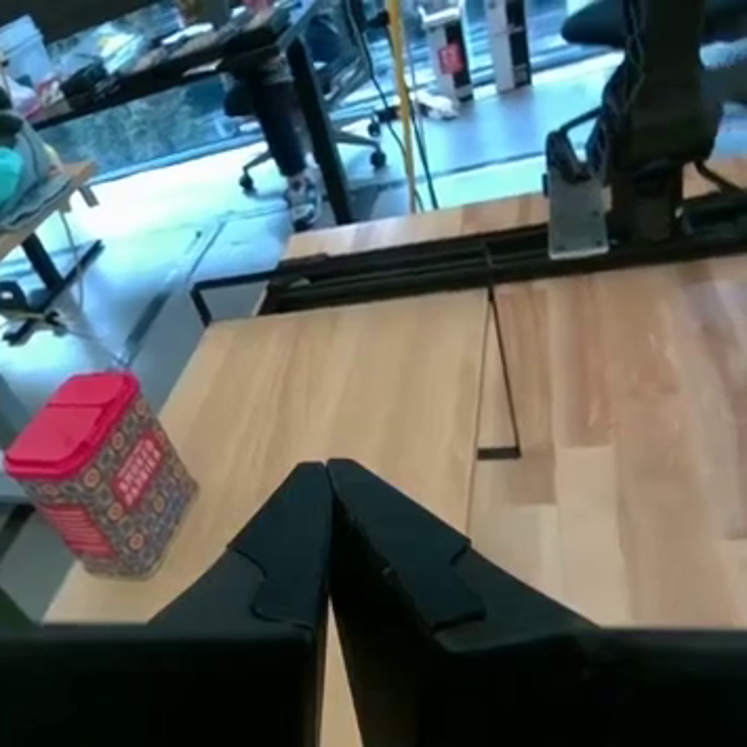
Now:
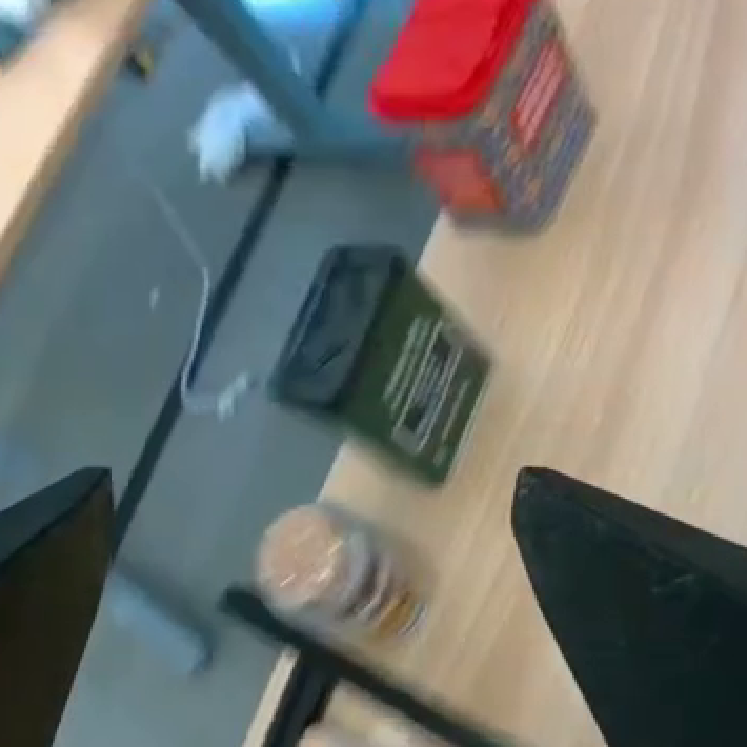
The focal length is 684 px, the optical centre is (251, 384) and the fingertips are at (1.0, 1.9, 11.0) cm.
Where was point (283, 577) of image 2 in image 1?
out of view
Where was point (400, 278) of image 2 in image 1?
out of view
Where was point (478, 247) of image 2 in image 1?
[104, 583]
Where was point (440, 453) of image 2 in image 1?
out of view
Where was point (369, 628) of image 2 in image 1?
out of view
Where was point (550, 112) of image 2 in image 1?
[150, 482]
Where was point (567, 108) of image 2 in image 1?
[167, 480]
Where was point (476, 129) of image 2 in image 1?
[81, 488]
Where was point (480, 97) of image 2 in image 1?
[82, 466]
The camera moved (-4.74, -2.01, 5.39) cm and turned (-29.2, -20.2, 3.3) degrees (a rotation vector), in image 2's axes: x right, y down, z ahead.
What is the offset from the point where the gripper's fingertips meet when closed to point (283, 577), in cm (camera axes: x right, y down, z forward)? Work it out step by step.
Match in image 1: out of view, so can't triangulate
Depth ≈ 23.8 cm
Right of the camera = (x - centre x) · depth / focal length = (283 - 251) · 23.8 / 684 = 1.1 cm
Down from the camera = (y - centre y) · depth / focal length = (577 - 384) · 23.8 / 684 = 6.7 cm
Offset = (right, down, depth) - fingertips = (1.1, 6.7, 23.8) - (1.0, 1.9, 11.0) = (0.1, 4.8, 12.8) cm
Would the fingertips close on that exact spot? no
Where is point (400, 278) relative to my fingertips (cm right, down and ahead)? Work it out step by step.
Match in image 1: out of view, so can't triangulate
Depth ≈ 21.5 cm
Right of the camera = (x - centre x) · depth / focal length = (400 - 251) · 21.5 / 684 = 4.7 cm
Down from the camera = (y - centre y) · depth / focal length = (278 - 384) · 21.5 / 684 = -3.3 cm
Offset = (right, down, depth) - fingertips = (4.7, -3.3, 21.5) - (1.0, 1.9, 11.0) = (3.7, -5.2, 10.5) cm
Would the fingertips close on that exact spot? no
